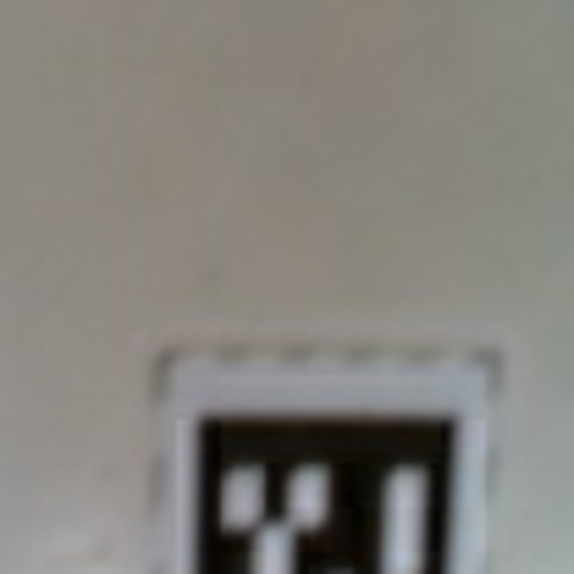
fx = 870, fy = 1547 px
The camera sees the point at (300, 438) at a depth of 6 centimetres.
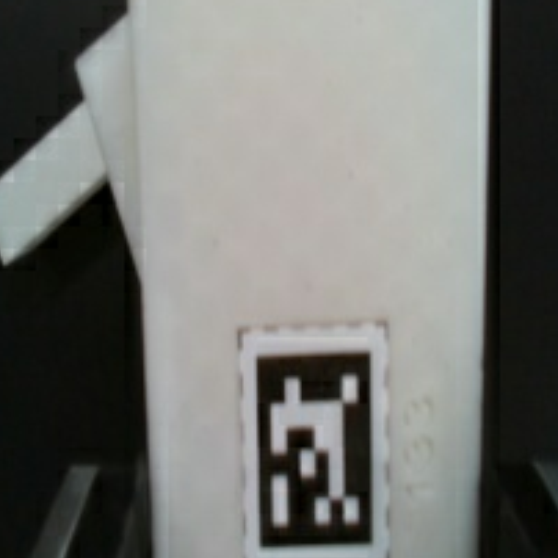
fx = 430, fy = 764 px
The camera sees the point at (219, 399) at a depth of 8 centimetres.
